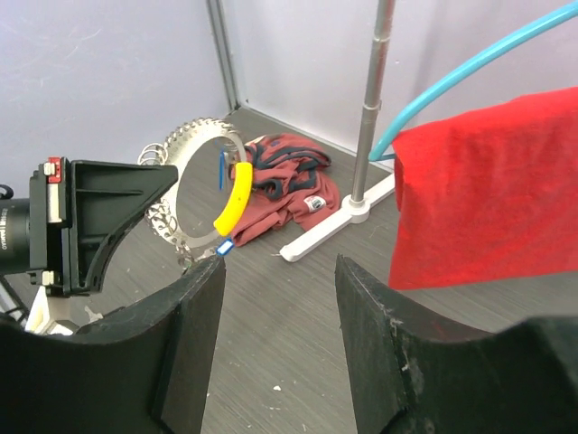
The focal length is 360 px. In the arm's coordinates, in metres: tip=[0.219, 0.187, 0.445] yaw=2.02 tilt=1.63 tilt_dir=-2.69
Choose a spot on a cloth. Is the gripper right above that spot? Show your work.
Cloth: pixel (486, 178)
Where the gripper would land: below the picture
Error right in the picture ≈ 0.184 m
Error up in the picture ≈ 0.165 m
Picture right, in the arm's axes = (cos(yaw), sin(yaw)) = (cos(2.02), sin(2.02)) = (-0.434, 0.901)
Picture up, in the arm's axes = (-sin(yaw), cos(yaw)) = (-0.901, -0.434)
Move = error right × picture right + error up × picture up = 0.184 × (-0.434, 0.901) + 0.165 × (-0.901, -0.434) = (-0.229, 0.094) m
Goal = tip + move = (0.219, 0.187) + (-0.229, 0.094) = (-0.010, 0.281) m
Distance to move = √((-0.229)² + 0.094²) = 0.248 m
Lined up (within 0.02 m)? 0.248 ≥ 0.02, so no
